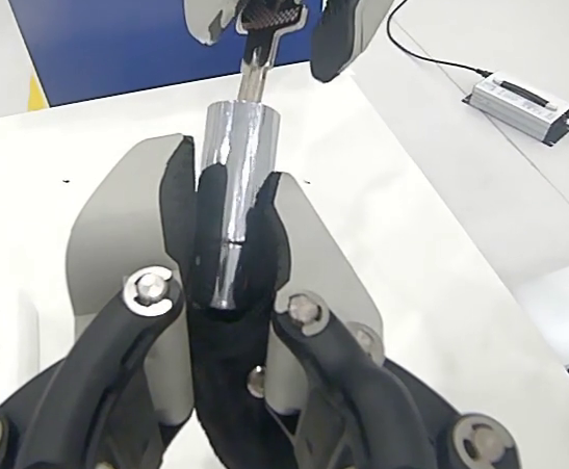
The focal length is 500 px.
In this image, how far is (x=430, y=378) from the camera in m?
0.385

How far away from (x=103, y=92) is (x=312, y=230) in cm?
65.1

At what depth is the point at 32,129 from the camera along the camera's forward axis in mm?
564

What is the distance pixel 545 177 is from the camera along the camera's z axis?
140.8 centimetres

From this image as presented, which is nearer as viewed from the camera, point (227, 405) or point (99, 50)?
point (227, 405)

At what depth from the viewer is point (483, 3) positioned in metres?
2.042

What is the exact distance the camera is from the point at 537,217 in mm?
1313

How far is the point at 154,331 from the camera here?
8.5 cm

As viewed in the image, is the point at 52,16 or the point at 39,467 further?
the point at 52,16

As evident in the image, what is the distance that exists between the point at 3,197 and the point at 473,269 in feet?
1.517

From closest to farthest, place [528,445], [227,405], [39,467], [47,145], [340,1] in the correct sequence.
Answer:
[39,467] → [227,405] → [340,1] → [528,445] → [47,145]

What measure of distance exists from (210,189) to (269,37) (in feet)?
0.150

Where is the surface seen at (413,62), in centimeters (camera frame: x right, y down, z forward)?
(45.9, -60.9, 177.0)

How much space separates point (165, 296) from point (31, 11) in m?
0.628

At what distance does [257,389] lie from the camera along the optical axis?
11.1cm

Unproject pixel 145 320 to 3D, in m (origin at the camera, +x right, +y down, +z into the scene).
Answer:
(-0.024, 0.015, 0.085)

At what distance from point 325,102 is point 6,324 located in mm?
420

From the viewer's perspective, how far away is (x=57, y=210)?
1.583ft

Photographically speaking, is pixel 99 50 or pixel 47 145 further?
pixel 99 50

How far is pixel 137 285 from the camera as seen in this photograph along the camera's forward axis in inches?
3.44

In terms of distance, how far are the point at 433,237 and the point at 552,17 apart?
194.8 centimetres

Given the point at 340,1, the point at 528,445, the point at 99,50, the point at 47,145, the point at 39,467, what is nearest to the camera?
the point at 39,467

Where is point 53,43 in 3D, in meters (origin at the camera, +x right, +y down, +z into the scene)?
(-0.301, -0.249, 0.602)
